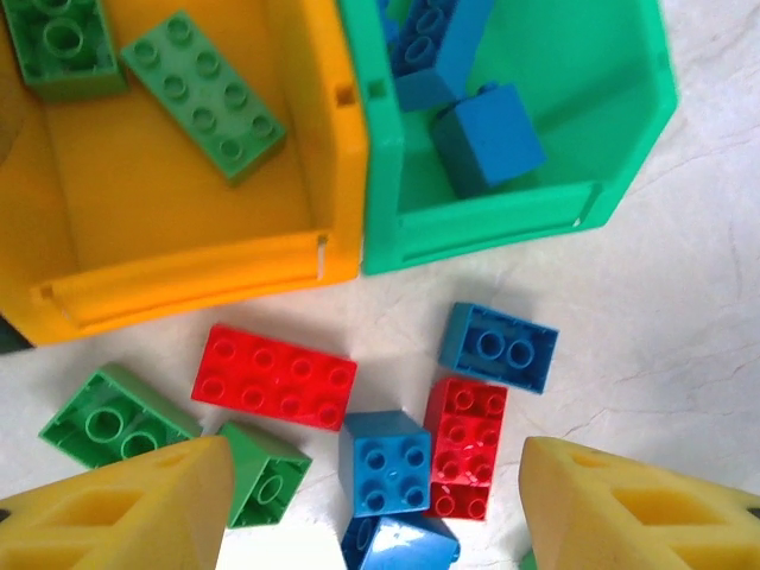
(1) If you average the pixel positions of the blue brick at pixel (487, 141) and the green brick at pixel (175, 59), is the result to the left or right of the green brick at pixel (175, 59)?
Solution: right
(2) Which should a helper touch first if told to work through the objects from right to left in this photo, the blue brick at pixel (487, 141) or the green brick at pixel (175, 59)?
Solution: the blue brick
